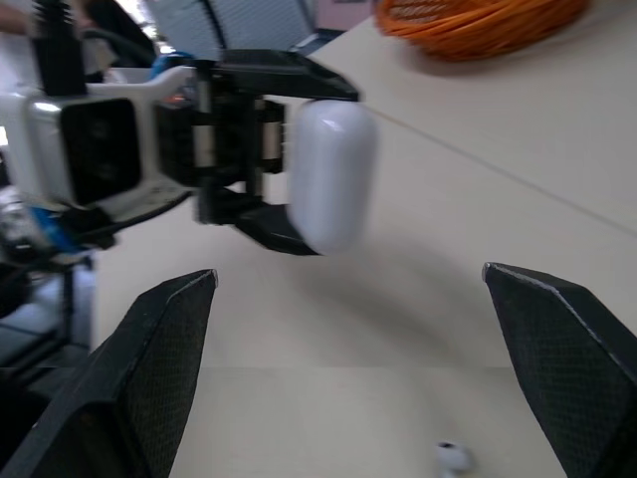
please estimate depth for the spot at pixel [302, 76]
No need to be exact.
Approximately 14 centimetres.
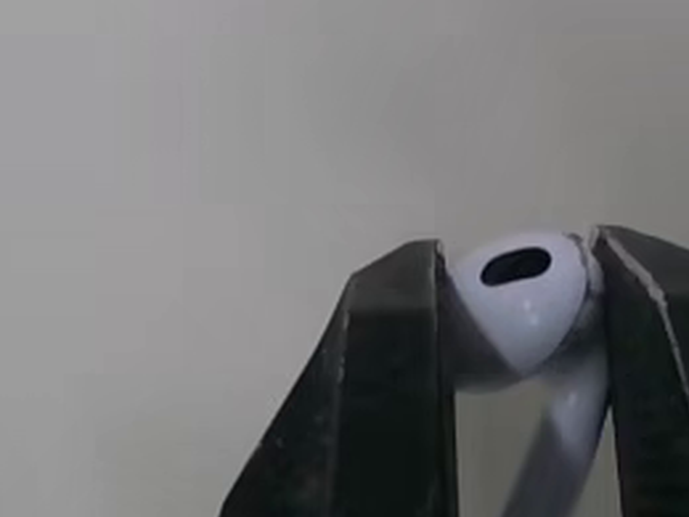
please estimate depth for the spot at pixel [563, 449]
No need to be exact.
Approximately 9 centimetres.
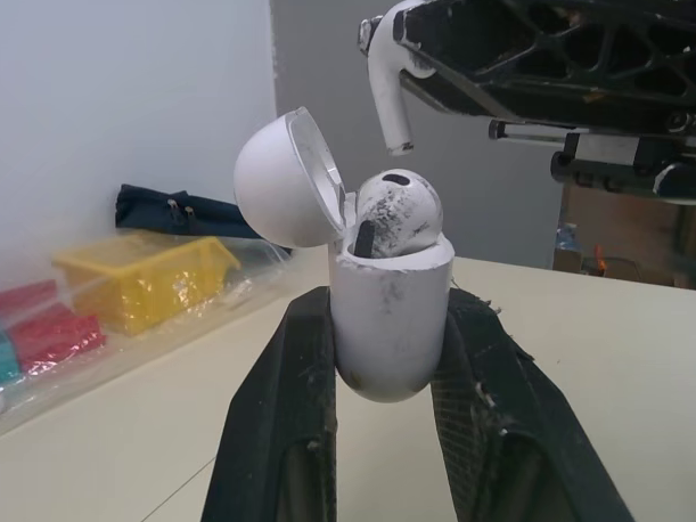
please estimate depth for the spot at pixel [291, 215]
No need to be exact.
Approximately 7 centimetres.
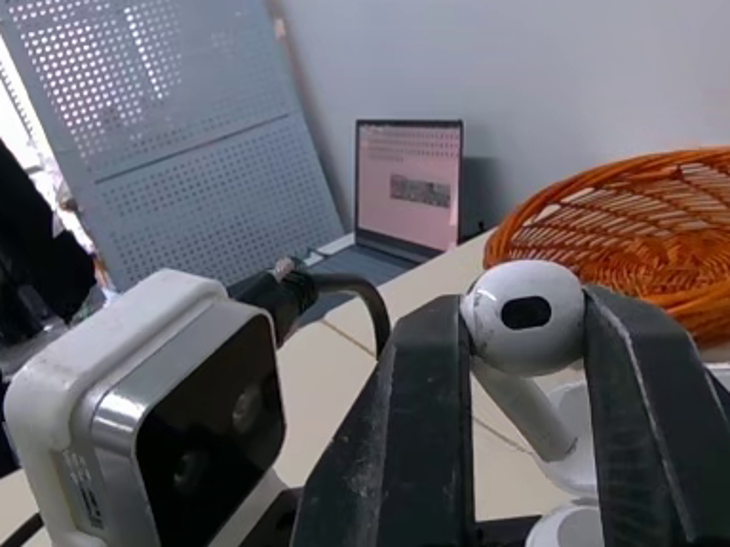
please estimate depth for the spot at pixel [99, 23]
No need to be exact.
Approximately 142 centimetres.
